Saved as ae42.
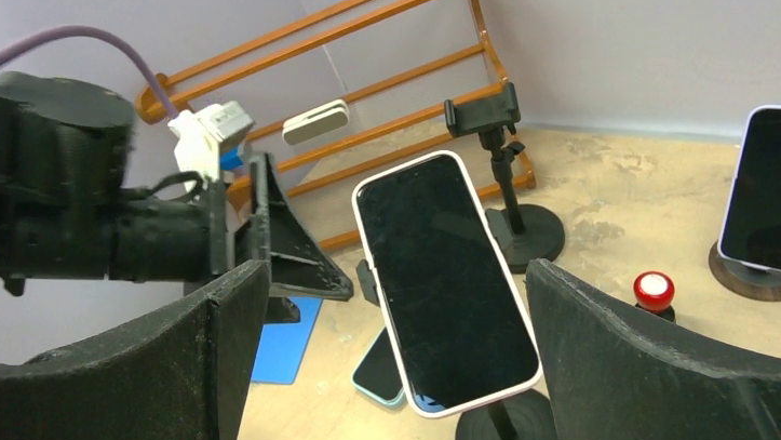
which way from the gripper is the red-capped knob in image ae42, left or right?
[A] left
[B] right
[B]
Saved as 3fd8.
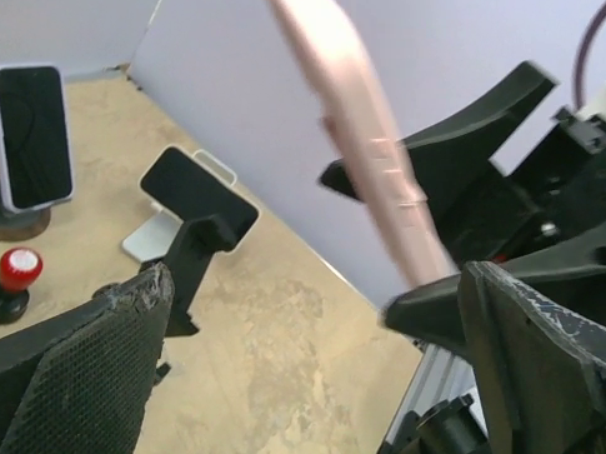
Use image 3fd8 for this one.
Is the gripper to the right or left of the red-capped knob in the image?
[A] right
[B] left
[A]
